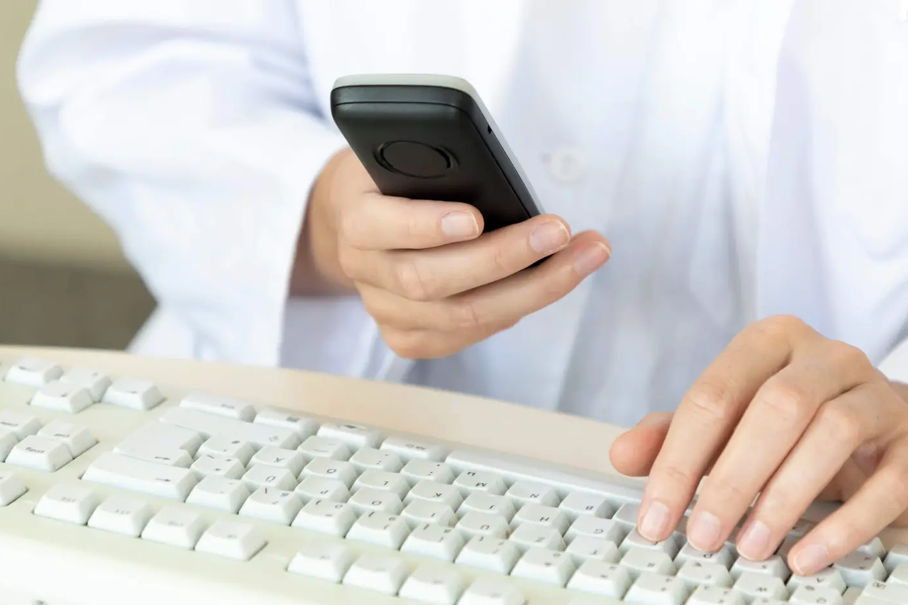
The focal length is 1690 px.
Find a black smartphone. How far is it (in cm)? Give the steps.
Pixel: (433, 144)
Edges: (334, 84), (540, 210)
Apparent size = √((540 − 334)² + (210 − 84)²) = 241 px
Real size ≈ 8.5 cm
Distance from the camera = focal length × real size / apparent size = 1690 × 8.5 / 241 = 59.6 cm
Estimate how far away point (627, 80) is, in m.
0.834
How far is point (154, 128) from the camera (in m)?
0.859
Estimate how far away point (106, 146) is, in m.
0.870
